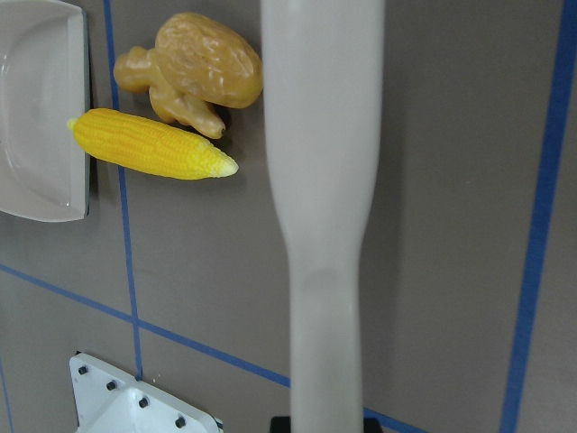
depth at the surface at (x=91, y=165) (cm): 48.5
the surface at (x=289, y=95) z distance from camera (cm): 12.9
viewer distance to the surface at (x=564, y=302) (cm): 25.3
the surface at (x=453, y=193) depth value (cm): 27.4
